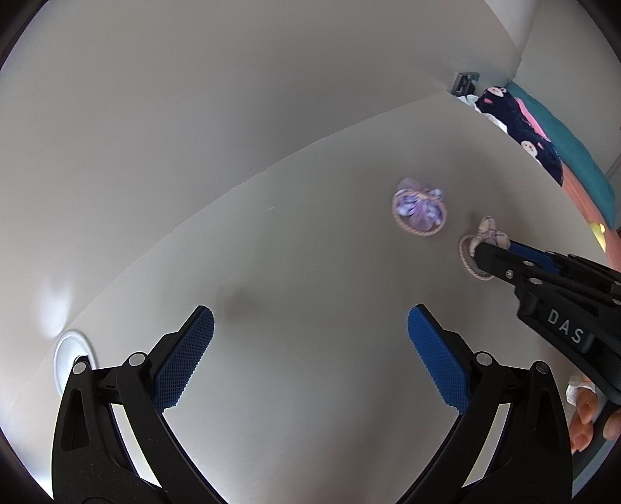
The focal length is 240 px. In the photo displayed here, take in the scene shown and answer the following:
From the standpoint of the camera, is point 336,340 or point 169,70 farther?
point 336,340

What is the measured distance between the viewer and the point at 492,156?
21.3 cm

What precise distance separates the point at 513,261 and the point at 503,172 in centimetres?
17.2

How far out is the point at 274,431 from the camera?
0.089 m

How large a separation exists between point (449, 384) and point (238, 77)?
16.2 centimetres

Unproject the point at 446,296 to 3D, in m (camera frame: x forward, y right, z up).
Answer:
(0.128, 0.083, -0.030)

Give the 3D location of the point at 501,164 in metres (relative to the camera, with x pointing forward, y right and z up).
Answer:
(0.208, 0.228, 0.101)

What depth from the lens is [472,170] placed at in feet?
0.625

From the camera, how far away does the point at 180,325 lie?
109 millimetres

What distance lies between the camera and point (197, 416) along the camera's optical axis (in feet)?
0.287

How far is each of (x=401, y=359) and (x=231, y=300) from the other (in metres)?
0.095

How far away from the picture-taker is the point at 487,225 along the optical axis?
137 mm

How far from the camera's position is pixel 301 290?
12.4cm

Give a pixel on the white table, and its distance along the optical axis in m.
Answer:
[310,240], 0.139 m

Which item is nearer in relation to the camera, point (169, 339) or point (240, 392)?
point (169, 339)

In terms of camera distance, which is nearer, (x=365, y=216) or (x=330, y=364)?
(x=330, y=364)

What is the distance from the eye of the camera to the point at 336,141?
18.4cm

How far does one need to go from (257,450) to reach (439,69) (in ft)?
1.428
